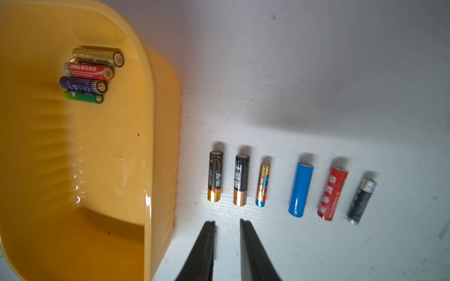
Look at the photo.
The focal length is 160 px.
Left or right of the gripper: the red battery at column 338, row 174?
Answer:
Right, as far as I can tell.
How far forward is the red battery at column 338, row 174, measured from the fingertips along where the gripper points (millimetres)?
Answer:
49 millimetres forward.
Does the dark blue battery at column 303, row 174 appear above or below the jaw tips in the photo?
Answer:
In the photo, the dark blue battery at column 303, row 174 is above the jaw tips.
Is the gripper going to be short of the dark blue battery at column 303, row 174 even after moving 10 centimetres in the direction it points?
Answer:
No.
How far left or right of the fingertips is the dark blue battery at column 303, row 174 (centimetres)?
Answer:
My estimate is 7.1 centimetres to the right.
